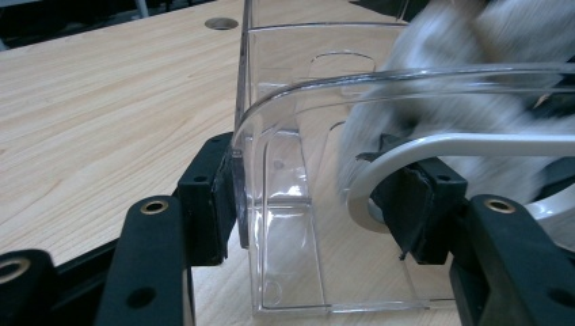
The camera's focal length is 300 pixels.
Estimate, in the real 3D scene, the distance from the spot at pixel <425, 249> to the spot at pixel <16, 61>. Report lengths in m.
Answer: 0.436 m
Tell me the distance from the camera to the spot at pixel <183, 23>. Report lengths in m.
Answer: 0.423 m
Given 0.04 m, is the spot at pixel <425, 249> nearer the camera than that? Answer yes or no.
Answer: No
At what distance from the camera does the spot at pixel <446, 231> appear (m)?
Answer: 0.081 m
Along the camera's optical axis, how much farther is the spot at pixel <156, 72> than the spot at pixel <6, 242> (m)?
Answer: 0.148 m
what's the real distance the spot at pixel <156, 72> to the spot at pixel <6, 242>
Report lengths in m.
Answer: 0.213 m
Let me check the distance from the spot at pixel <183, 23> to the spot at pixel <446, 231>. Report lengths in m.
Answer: 0.451 m
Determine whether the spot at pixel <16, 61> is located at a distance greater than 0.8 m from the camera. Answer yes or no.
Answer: No
